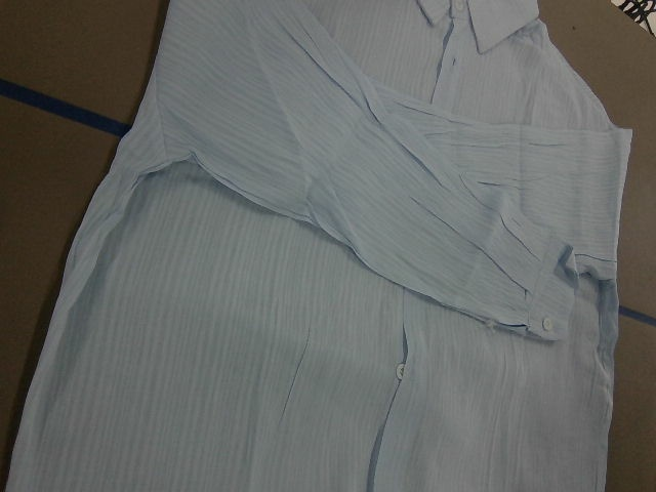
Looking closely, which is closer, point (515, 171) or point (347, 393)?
point (347, 393)

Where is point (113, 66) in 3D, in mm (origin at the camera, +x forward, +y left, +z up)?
(322, 146, 124)

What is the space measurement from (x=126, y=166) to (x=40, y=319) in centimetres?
10.8

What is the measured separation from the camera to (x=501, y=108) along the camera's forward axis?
499 millimetres

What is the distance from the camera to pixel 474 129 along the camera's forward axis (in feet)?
1.552

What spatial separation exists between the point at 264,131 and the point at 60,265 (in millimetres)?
169

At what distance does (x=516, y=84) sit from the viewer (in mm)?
513

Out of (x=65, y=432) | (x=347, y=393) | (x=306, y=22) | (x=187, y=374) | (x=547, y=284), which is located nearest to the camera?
(x=65, y=432)

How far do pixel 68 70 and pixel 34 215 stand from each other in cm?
9.8

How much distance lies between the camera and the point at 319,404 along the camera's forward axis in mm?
357

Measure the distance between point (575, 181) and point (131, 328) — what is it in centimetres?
48.4

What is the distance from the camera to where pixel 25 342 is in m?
0.279

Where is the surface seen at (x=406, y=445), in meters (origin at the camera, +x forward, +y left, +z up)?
(0.387, -0.063, -0.160)

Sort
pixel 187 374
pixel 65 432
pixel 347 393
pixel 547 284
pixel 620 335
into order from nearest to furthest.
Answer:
pixel 65 432 → pixel 187 374 → pixel 347 393 → pixel 547 284 → pixel 620 335

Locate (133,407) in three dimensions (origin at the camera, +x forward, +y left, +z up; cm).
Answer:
(30.1, 12.3, -10.0)

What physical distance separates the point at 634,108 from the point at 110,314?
0.666 m

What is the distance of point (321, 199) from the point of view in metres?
0.380

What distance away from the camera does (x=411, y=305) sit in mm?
410

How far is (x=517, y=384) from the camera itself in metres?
0.456

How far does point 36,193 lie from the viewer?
0.292 meters

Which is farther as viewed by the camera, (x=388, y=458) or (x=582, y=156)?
(x=582, y=156)

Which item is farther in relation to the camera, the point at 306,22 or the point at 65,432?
the point at 306,22

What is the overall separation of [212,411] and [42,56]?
0.256m
